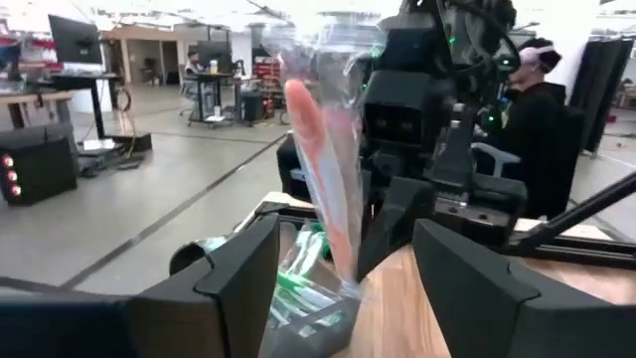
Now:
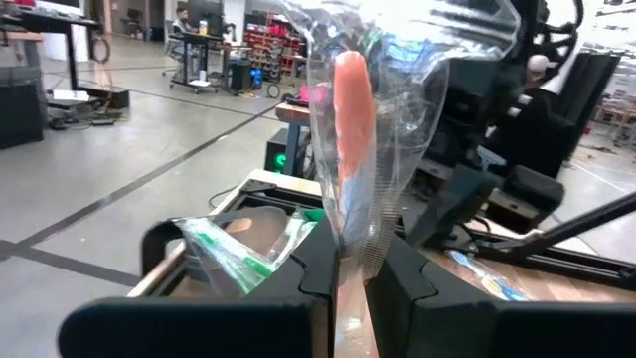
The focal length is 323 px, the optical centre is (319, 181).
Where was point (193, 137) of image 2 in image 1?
[213, 170]
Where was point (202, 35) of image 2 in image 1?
[213, 73]
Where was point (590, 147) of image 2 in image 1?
[619, 135]
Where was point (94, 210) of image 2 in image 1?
[126, 249]
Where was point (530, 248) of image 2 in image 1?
[537, 238]
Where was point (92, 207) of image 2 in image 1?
[124, 246]
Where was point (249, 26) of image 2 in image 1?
[257, 59]
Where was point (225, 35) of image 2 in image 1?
[234, 71]
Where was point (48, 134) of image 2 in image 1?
[81, 182]
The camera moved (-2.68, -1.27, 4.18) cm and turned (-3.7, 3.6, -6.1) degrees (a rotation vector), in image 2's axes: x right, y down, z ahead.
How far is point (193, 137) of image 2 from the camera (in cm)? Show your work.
Same point in image 1: (213, 170)
Lens distortion: small
With the camera's turn undone = (213, 170) rotated by (3.7, -3.6, 6.1) degrees = (192, 136)
Disparity in x = 192 - 193 = -1 px, too small to triangulate
Depth by eye ≈ 363.1 cm
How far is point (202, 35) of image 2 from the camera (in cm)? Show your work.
Same point in image 1: (213, 73)
Lens distortion: small
With the camera's turn undone = (213, 73) rotated by (3.7, -3.6, 6.1) degrees = (201, 34)
Disparity in x = 201 - 202 = -1 px, too small to triangulate
Depth by eye ≈ 526.2 cm
